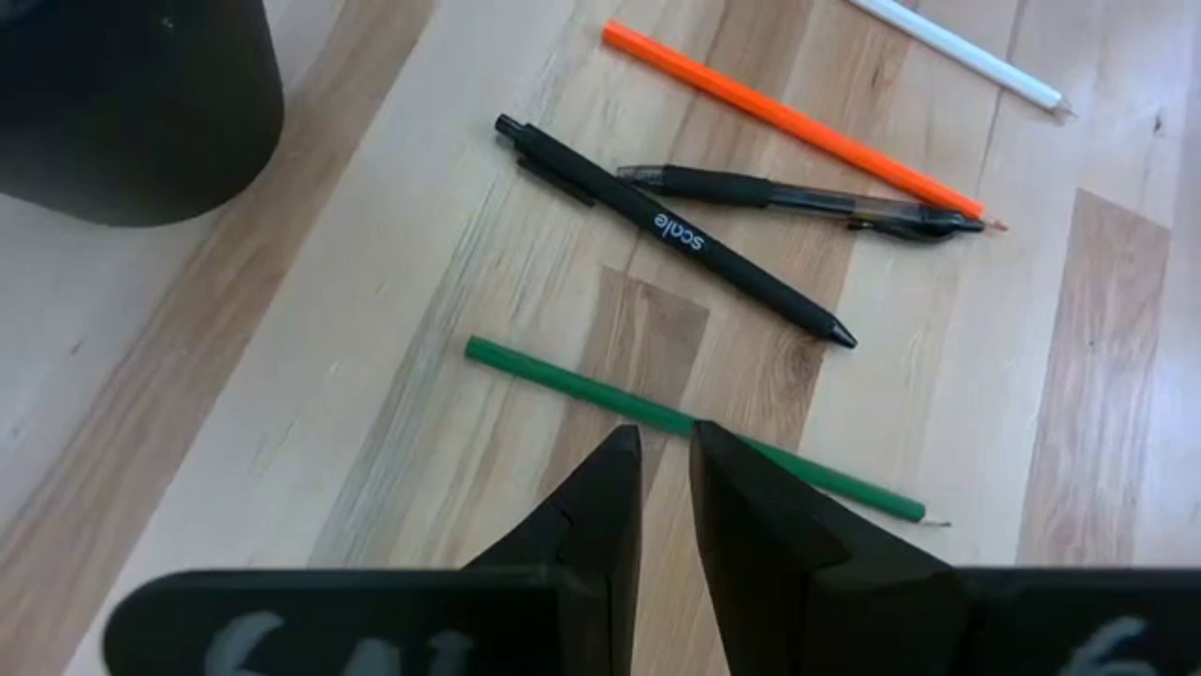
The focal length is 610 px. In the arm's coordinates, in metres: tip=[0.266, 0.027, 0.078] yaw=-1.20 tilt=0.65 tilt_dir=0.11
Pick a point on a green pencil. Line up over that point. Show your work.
Green pencil: pixel (507, 359)
Where the gripper would land: (586, 480)
Error right in the picture ≈ -0.026 m
Error up in the picture ≈ 0.037 m
Picture right, in the arm's axes = (cos(yaw), sin(yaw)) = (cos(-1.20), sin(-1.20)) = (0.362, -0.932)
Picture up, in the arm's axes = (-sin(yaw), cos(yaw)) = (0.932, 0.362)
Move = error right × picture right + error up × picture up = -0.026 × (0.362, -0.932) + 0.037 × (0.932, 0.362) = (0.025, 0.038) m
New position = tip + move = (0.266, 0.027) + (0.025, 0.038) = (0.291, 0.065) m
Length of the move = √(0.025² + 0.038²) = 0.045 m
Lined up already (within 0.02 m)? 0.045 ≥ 0.02, so no
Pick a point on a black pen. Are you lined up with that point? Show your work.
Black pen: pixel (552, 160)
Where the gripper would land: (586, 480)
Error right in the picture ≈ -0.013 m
Error up in the picture ≈ 0.106 m
Picture right, in the arm's axes = (cos(yaw), sin(yaw)) = (cos(-1.20), sin(-1.20)) = (0.362, -0.932)
Picture up, in the arm's axes = (-sin(yaw), cos(yaw)) = (0.932, 0.362)
Move = error right × picture right + error up × picture up = -0.013 × (0.362, -0.932) + 0.106 × (0.932, 0.362) = (0.094, 0.050) m
New position = tip + move = (0.266, 0.027) + (0.094, 0.050) = (0.360, 0.077) m
Length of the move = √(0.094² + 0.050²) = 0.106 m
Lined up (within 0.02 m)? 0.106 ≥ 0.02, so no
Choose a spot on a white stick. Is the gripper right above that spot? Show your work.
White stick: pixel (982, 62)
Where the gripper would land: (586, 480)
Error right in the picture ≈ 0.167 m
Error up in the picture ≈ 0.172 m
Picture right, in the arm's axes = (cos(yaw), sin(yaw)) = (cos(-1.20), sin(-1.20)) = (0.362, -0.932)
Picture up, in the arm's axes = (-sin(yaw), cos(yaw)) = (0.932, 0.362)
Move = error right × picture right + error up × picture up = 0.167 × (0.362, -0.932) + 0.172 × (0.932, 0.362) = (0.221, -0.093) m
New position = tip + move = (0.266, 0.027) + (0.221, -0.093) = (0.487, -0.066) m
Length of the move = √(0.221² + (-0.093)²) = 0.240 m
Lined up (within 0.02 m)? 0.240 ≥ 0.02, so no
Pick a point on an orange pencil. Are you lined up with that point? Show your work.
Orange pencil: pixel (623, 38)
Where the gripper would land: (586, 480)
Error right in the picture ≈ 0.012 m
Error up in the picture ≈ 0.161 m
Picture right, in the arm's axes = (cos(yaw), sin(yaw)) = (cos(-1.20), sin(-1.20)) = (0.362, -0.932)
Picture up, in the arm's axes = (-sin(yaw), cos(yaw)) = (0.932, 0.362)
Move = error right × picture right + error up × picture up = 0.012 × (0.362, -0.932) + 0.161 × (0.932, 0.362) = (0.154, 0.047) m
New position = tip + move = (0.266, 0.027) + (0.154, 0.047) = (0.420, 0.074) m
Length of the move = √(0.154² + 0.047²) = 0.161 m
Lined up (within 0.02 m)? 0.161 ≥ 0.02, so no
